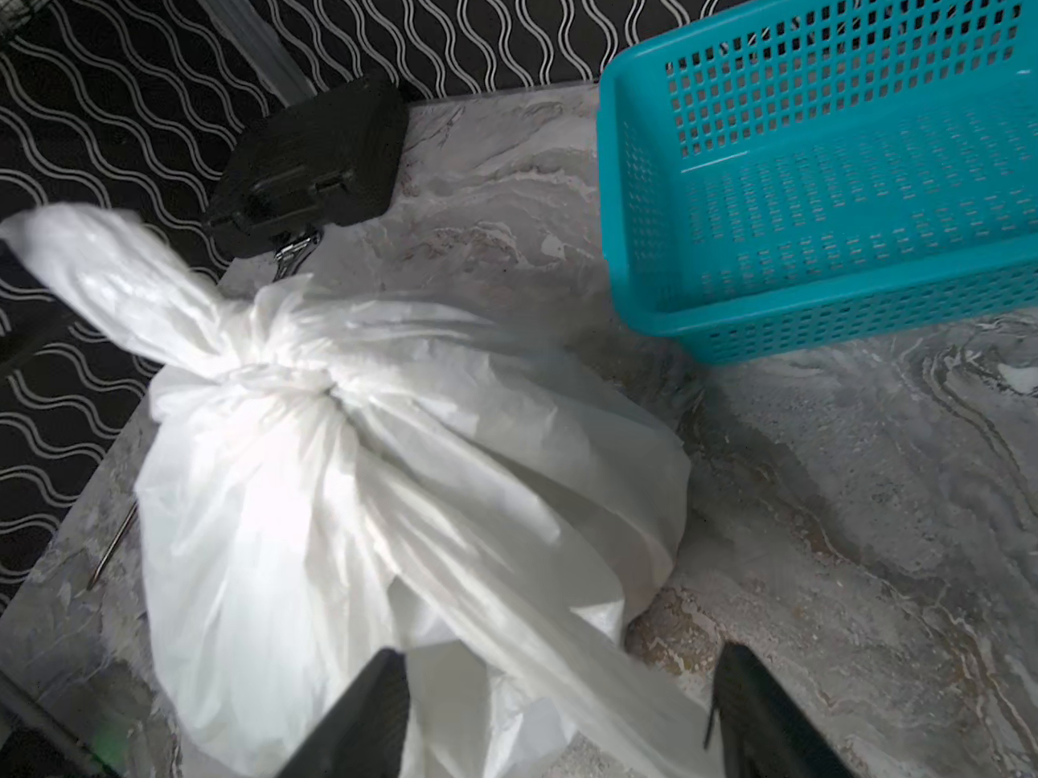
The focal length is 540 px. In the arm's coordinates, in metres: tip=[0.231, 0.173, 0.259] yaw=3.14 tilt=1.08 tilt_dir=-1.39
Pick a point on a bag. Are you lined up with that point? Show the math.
Bag: at (399, 484)
Where the gripper would land if it went straight down: (721, 734)
Offset right in the image ≈ -0.059 m
Offset up in the image ≈ 0.050 m
Image right, in the arm's axes = (cos(yaw), sin(yaw)) = (cos(3.14), sin(3.14)) = (-1.000, 0.002)
Image up, in the arm's axes = (-sin(yaw), cos(yaw)) = (-0.002, -1.000)
Move = offset right × image right + offset up × image up = -0.059 × (-1.000, 0.002) + 0.050 × (-0.002, -1.000) = (0.059, -0.050) m
Goal = tip + move = (0.231, 0.173) + (0.059, -0.050) = (0.290, 0.123) m
Length of the move = √(0.059² + (-0.050)²) = 0.077 m
Lined up (within 0.02 m)? 0.077 ≥ 0.02, so no
